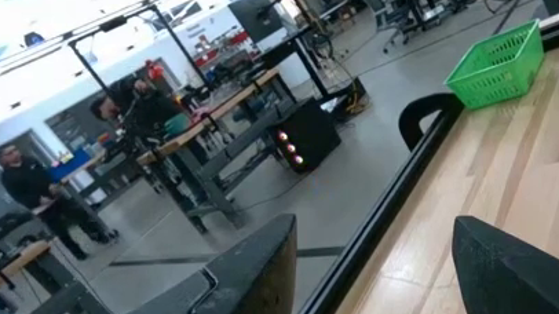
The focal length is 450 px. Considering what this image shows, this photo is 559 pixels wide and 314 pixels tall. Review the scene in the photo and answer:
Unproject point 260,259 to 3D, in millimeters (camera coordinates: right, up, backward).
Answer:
(-3, -18, -80)

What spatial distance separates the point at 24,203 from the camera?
3.763 metres

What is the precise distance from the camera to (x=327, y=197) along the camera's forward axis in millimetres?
2835

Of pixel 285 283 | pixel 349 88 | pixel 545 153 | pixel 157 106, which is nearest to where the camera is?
pixel 285 283

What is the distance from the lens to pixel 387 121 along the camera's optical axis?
331.7 cm

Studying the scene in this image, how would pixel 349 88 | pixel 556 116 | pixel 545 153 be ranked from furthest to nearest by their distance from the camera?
pixel 349 88
pixel 556 116
pixel 545 153

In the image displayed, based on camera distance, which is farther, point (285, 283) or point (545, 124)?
point (545, 124)

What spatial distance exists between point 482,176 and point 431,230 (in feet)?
0.283

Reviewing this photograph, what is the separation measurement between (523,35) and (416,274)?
47.7 centimetres

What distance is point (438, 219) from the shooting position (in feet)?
1.423

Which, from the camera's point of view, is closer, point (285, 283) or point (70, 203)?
point (285, 283)

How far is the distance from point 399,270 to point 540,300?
0.359 m

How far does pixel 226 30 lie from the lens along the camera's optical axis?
14.671ft

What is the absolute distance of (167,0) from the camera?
435.0cm

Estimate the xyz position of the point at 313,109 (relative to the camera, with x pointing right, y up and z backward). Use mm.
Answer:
(267, 363, -3426)

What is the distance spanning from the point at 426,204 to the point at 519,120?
160 mm

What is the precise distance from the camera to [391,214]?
49.9 centimetres

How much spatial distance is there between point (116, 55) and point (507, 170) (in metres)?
4.187

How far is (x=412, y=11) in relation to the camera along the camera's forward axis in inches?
162.56

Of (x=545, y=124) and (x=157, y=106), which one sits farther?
(x=157, y=106)

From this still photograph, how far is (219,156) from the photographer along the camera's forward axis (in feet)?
10.762

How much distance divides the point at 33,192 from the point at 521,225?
4034 millimetres

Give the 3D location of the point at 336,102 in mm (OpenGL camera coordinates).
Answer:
(480, 450, -3676)
